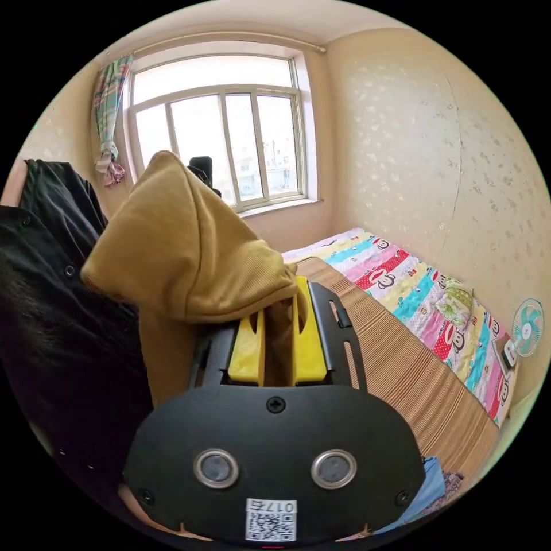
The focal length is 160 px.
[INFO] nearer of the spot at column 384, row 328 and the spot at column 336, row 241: spot at column 384, row 328
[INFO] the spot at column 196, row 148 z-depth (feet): 3.4
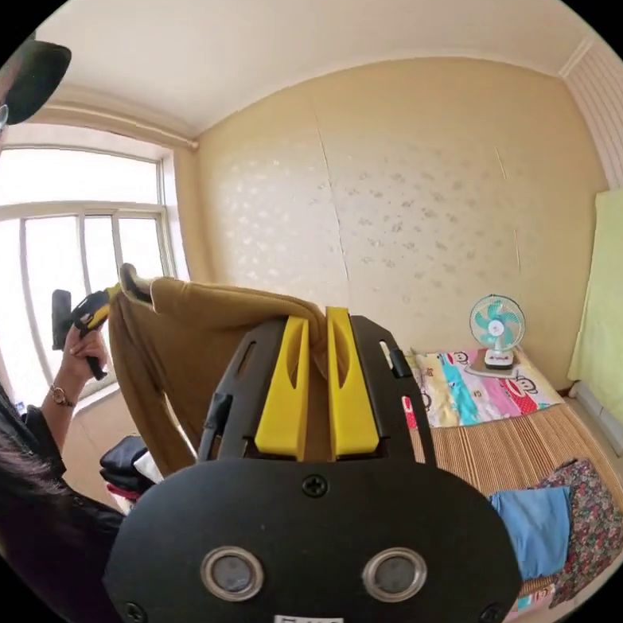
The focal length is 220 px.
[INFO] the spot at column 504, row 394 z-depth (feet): 2.9
